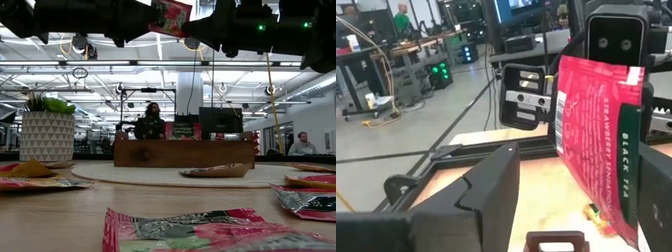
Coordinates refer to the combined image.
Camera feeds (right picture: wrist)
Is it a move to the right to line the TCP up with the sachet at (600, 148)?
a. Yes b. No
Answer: a
